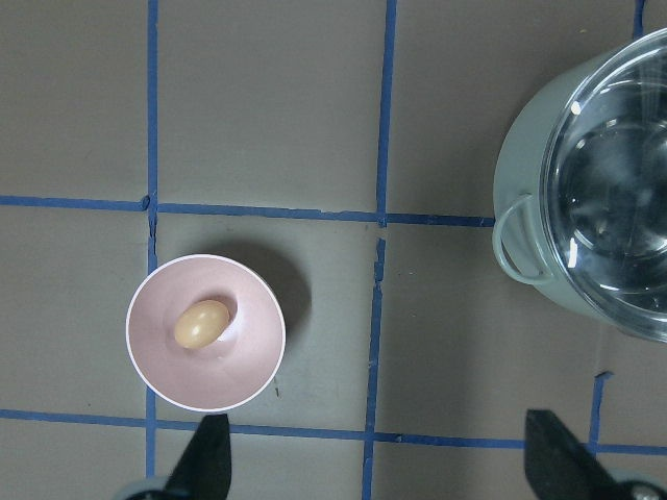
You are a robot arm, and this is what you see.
As the crow flies, the surface at <586, 466> to the surface at <551, 391> is 45 cm.
The range from the camera to the surface at <620, 71> is 36 cm.
Between the surface at <117, 361> and the surface at <89, 159>, the distance is 22 cm.
The 3D distance between the surface at <553, 419> and the surface at <90, 163> comes to 51 cm.
The distance from the camera to the surface at <553, 419> is 14 cm.
The camera is separated from the surface at <90, 163> by 50 cm.
The estimated depth of the surface at <551, 391> from the camera is 51 cm.
Ranking the surface at <586, 466> and the surface at <117, 361> by depth, the farther comes out as the surface at <117, 361>.
